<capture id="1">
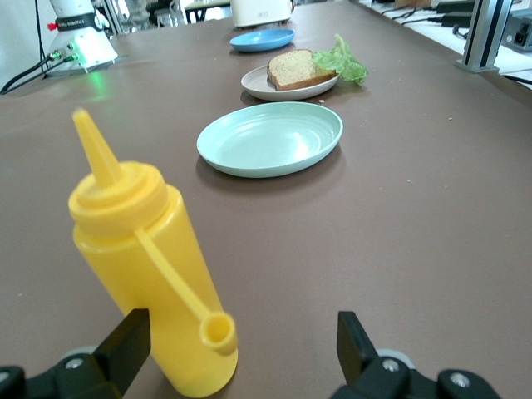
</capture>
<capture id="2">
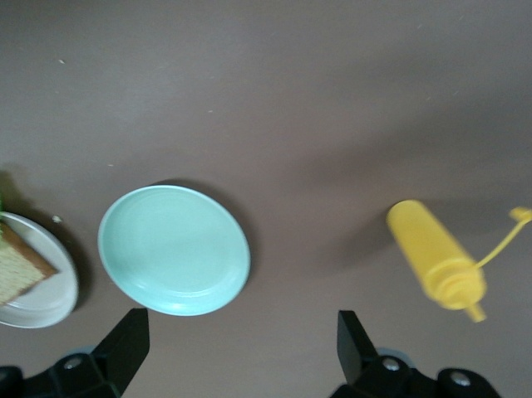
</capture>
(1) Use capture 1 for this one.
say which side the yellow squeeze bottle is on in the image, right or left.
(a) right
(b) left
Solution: (b)
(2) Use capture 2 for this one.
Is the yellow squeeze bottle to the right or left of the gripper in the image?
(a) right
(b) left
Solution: (a)
